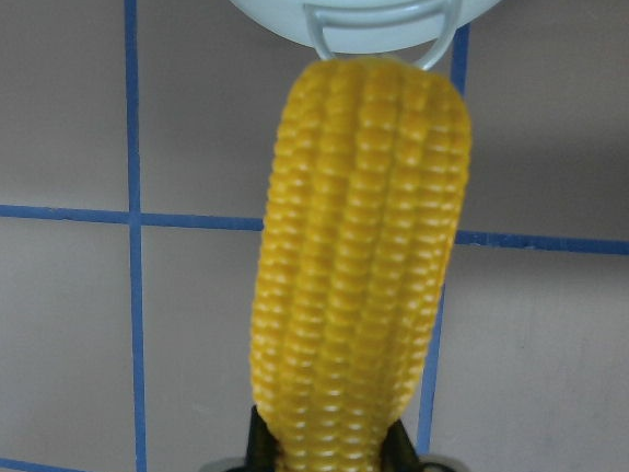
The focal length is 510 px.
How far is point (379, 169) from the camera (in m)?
0.118
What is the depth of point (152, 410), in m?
0.436
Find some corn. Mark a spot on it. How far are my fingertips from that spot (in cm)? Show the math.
Where the fingertips would meet: pixel (321, 435), depth ≈ 16.0 cm
Corn: pixel (370, 174), depth ≈ 11.8 cm
Forward = object depth - fingertip depth = 11.8 - 16.0 = -4.2 cm
Right of the fingertips ≈ 0.8 cm
Down from the fingertips ≈ -7.6 cm
Straight-line distance = √(forward² + right² + down²) = √((-4.2)² + 0.8² + (-7.6)²) = 8.7 cm
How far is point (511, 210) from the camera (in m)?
0.356
